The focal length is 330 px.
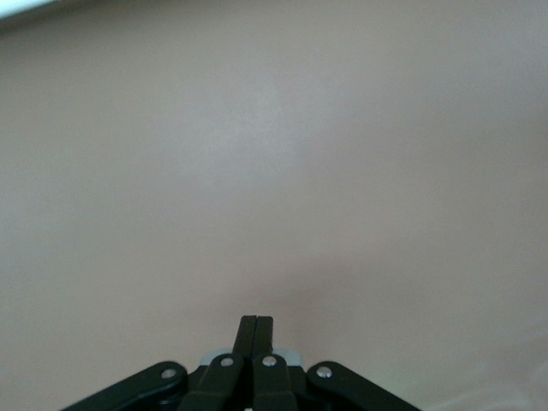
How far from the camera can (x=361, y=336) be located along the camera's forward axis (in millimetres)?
593

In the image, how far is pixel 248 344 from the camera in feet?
0.433

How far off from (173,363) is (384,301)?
20.97 inches

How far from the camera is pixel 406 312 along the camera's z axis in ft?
1.927

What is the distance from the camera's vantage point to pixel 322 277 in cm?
57.5

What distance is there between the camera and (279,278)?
1.884 feet

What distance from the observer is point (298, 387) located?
4.26 inches

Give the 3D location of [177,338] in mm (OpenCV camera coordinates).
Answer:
(-176, 230, 586)

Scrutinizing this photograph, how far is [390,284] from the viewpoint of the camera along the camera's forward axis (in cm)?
58.0

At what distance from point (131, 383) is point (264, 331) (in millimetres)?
56

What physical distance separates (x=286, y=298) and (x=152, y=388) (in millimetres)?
492

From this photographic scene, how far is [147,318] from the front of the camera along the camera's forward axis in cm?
58.0

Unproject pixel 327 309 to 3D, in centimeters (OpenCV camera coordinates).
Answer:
(8.9, 17.7, 58.4)

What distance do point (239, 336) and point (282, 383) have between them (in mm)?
43

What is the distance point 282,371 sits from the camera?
0.110 m

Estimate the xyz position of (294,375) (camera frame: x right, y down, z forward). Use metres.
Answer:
(0.006, 0.058, 0.114)

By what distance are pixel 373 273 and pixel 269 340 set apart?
1.554 ft

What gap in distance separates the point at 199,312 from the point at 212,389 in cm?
51.5
